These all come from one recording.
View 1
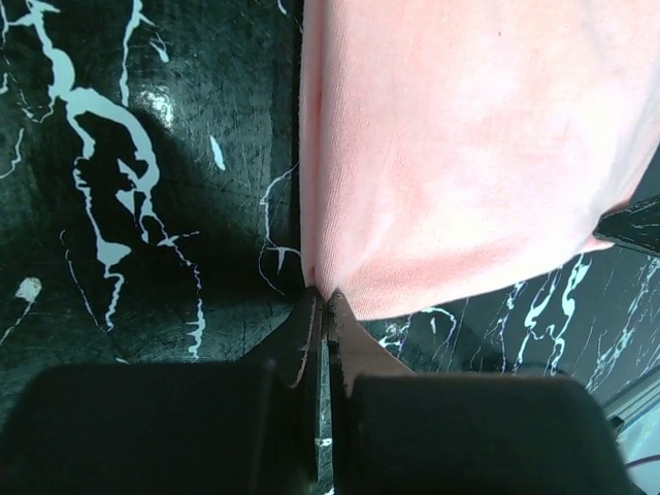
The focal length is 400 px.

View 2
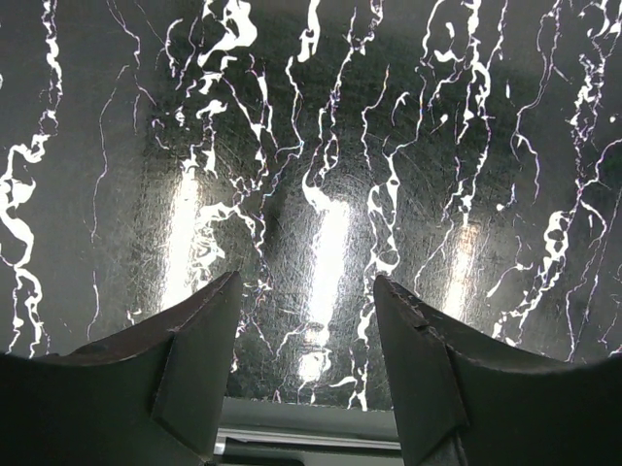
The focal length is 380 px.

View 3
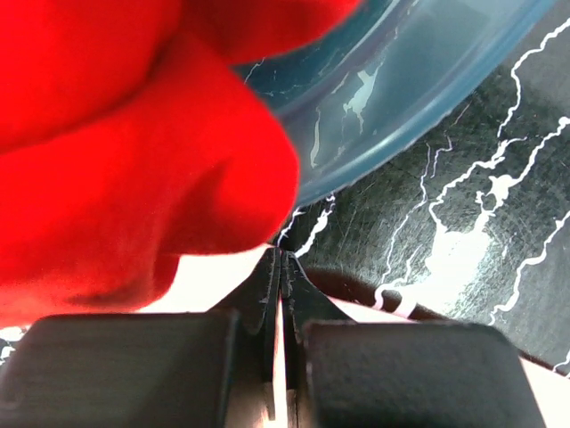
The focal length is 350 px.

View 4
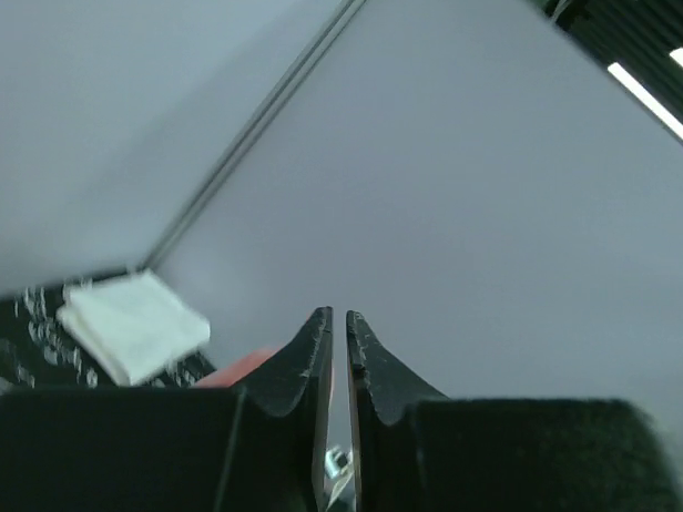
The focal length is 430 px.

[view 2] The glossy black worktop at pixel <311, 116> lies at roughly 29cm from the camera.
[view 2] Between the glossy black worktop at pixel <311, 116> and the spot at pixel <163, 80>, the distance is 11cm.
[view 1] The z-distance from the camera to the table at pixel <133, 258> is 11cm.
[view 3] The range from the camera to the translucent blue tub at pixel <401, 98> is 12cm.
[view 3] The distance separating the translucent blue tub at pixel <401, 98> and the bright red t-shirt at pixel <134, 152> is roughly 10cm.
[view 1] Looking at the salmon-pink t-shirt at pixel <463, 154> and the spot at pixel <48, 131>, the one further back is the salmon-pink t-shirt at pixel <463, 154>.
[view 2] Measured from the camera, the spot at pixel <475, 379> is 6cm away.
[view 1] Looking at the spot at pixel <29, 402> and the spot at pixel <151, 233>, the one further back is the spot at pixel <151, 233>.
